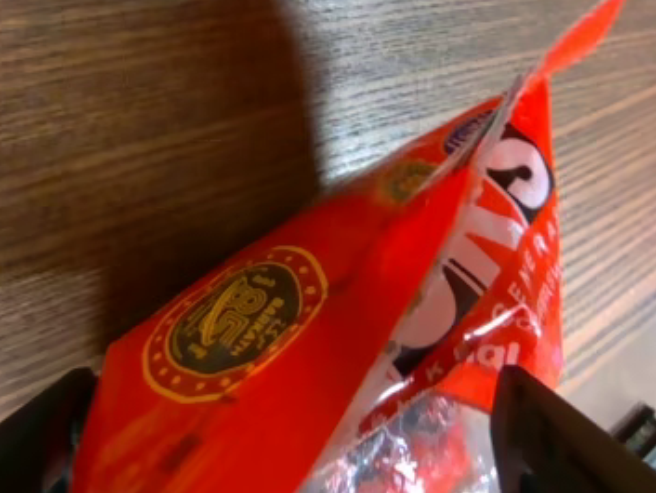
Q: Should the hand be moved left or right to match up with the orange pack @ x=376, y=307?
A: right
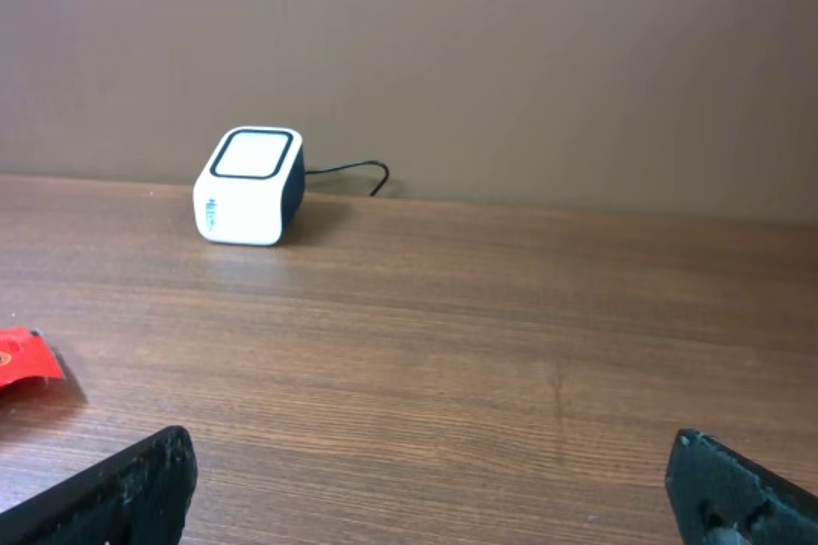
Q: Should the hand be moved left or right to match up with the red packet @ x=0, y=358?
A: left
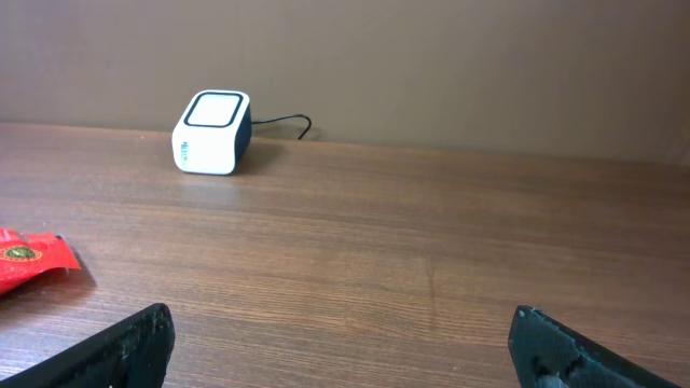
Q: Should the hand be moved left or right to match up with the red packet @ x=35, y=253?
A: left
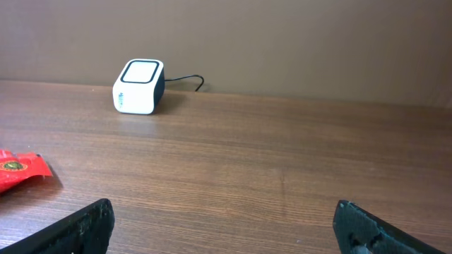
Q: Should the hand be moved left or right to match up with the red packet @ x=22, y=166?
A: left
